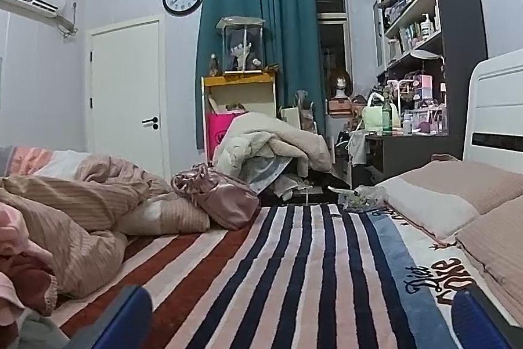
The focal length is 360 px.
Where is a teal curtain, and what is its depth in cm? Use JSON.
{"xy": [270, 36], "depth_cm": 295.1}
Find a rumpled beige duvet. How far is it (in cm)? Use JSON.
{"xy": [96, 210], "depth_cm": 79.3}
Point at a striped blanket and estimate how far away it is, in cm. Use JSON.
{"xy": [305, 315], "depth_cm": 62.2}
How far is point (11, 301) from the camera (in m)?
0.214
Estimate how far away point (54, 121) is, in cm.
263.1
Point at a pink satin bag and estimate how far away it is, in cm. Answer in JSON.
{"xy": [217, 193], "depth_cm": 113.2}
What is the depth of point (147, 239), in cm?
104.9
